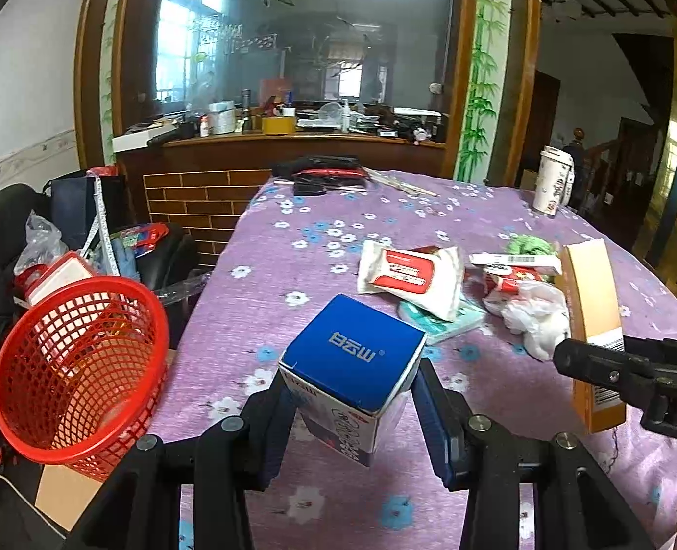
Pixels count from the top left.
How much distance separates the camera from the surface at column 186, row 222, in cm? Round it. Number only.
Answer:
101
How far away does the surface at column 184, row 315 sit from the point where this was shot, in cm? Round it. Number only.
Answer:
78
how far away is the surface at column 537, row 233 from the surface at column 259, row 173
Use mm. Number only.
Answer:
795
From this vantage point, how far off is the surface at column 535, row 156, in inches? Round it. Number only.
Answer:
141
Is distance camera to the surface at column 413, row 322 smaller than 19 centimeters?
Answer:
No
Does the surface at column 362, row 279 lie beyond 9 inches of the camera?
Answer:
Yes
